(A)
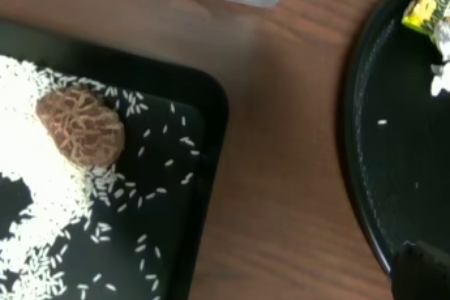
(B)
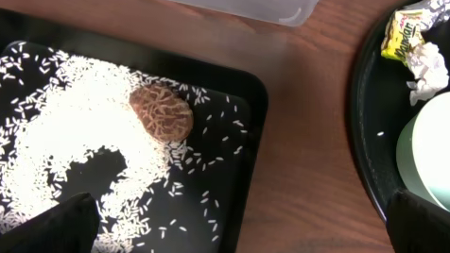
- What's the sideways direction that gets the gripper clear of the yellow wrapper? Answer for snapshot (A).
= left
